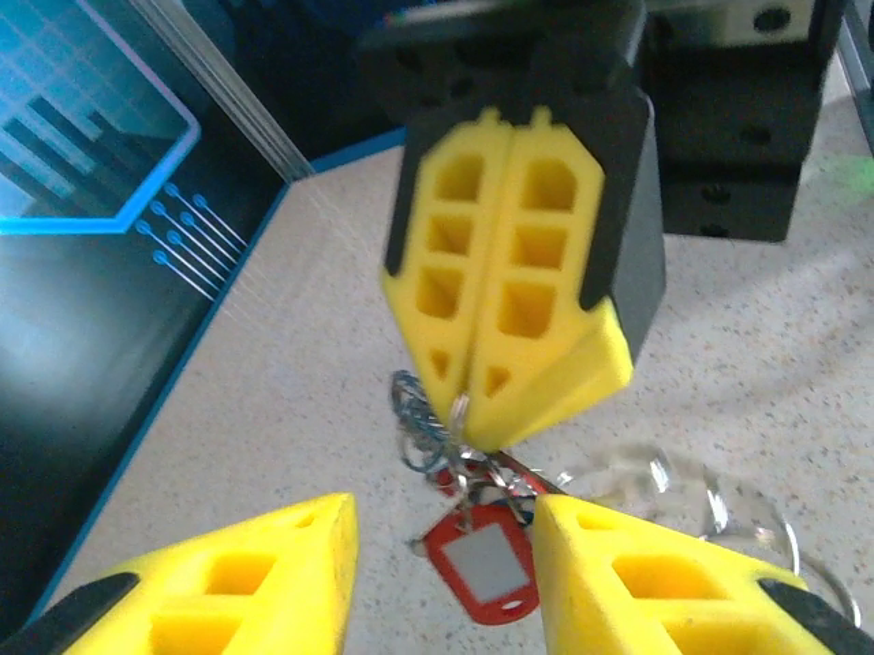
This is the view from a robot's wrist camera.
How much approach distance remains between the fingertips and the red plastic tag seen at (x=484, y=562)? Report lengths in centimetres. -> About 1.3 centimetres, forward only.
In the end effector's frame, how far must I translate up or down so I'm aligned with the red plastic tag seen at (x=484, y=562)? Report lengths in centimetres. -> Move 2.6 centimetres down.
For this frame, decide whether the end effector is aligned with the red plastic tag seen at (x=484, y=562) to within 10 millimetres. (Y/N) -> N.
